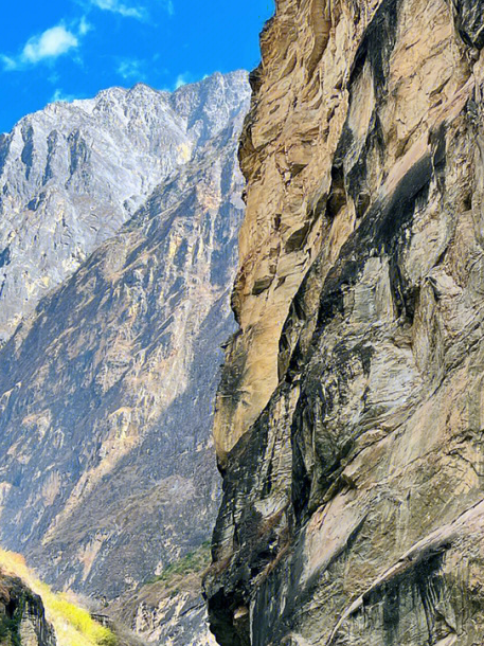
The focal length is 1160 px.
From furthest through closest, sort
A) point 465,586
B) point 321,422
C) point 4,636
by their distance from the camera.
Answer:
point 4,636, point 321,422, point 465,586

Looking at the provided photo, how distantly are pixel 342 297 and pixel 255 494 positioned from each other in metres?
7.33

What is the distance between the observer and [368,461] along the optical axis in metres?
23.4

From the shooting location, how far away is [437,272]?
23.2m

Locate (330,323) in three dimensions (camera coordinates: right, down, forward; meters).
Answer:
(2.02, 0.02, 26.24)

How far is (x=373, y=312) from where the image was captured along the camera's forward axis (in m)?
25.2

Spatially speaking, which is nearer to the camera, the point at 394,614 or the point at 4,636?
the point at 394,614

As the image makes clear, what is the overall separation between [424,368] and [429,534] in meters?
3.89

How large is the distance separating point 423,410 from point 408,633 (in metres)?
4.73

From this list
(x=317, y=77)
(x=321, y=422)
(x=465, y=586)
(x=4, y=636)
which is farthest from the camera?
(x=317, y=77)

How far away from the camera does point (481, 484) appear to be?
66.1ft

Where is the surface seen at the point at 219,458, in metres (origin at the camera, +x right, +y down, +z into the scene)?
(-0.71, 4.40, 37.81)

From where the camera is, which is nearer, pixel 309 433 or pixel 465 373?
pixel 465 373

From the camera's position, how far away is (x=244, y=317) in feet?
127

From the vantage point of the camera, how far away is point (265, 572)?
27.0m

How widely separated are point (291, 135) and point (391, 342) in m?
15.5

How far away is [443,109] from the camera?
26017 mm

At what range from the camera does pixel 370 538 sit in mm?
22055

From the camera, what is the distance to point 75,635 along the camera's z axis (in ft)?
187

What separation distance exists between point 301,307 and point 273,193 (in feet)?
27.3

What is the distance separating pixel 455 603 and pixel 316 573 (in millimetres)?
5228

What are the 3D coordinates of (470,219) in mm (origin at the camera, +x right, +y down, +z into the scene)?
(4485, -2017, 22642)

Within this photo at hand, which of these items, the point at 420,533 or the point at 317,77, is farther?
the point at 317,77
